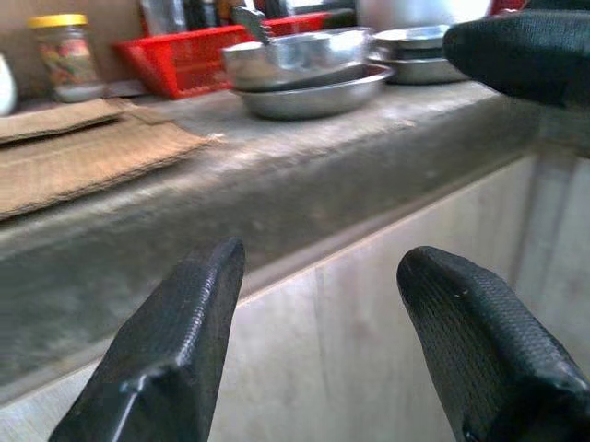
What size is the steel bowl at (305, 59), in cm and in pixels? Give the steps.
Actual span ≈ 13.5 cm
Edge pixels: (226, 72), (368, 50)
Span in pixels = √((368 - 226)² + (72 - 50)²) = 144 px
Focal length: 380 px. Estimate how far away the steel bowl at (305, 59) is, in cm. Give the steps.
Depth = focal length · actual span / span in pixels = 380 · 13.5 / 144 = 35.6 cm
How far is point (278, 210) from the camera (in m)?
0.27
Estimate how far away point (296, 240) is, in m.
0.29
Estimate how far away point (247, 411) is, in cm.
33.6
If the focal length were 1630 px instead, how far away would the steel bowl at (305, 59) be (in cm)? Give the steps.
Depth = focal length · actual span / span in pixels = 1630 · 13.5 / 144 = 152.8 cm
